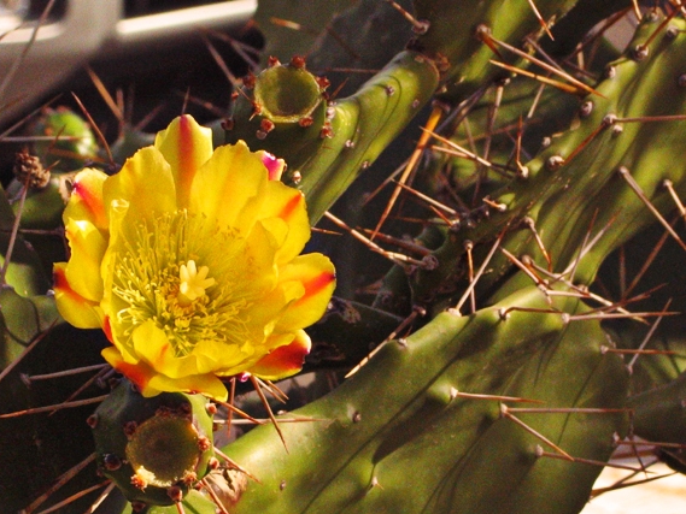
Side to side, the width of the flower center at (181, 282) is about 3.2 cm.
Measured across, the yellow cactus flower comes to 6.0 cm.
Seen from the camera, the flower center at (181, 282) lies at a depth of 32.6 cm.
